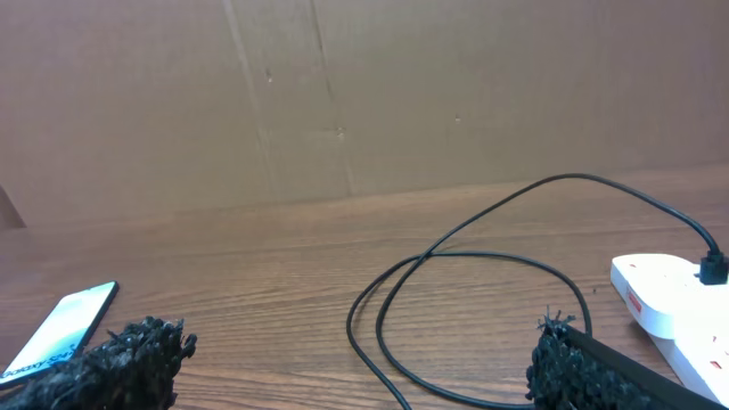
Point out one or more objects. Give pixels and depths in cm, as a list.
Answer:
- cardboard wall (365, 92): 58.8 cm
- strip (673, 302): 26.0 cm

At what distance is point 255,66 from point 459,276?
1.503 feet

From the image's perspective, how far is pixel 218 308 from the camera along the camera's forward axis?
44.3 cm

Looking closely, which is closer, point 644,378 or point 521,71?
point 644,378

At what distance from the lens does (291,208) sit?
26.32 inches

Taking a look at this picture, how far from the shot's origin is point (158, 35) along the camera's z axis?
24.15 inches

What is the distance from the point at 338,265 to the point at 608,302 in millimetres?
291

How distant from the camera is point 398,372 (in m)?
0.313

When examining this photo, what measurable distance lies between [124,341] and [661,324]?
329 mm

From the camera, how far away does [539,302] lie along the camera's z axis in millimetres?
354

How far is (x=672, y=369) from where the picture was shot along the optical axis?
0.885ft

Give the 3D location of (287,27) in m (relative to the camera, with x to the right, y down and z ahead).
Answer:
(-0.114, -0.271, 0.569)

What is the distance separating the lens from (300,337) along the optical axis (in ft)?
1.225

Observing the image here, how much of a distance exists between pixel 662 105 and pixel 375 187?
1.425 ft

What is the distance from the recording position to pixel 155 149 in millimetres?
708

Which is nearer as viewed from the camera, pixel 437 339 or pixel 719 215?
pixel 437 339

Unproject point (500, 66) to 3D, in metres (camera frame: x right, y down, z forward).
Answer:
(0.202, -0.198, 0.534)

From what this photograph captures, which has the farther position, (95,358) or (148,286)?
(148,286)
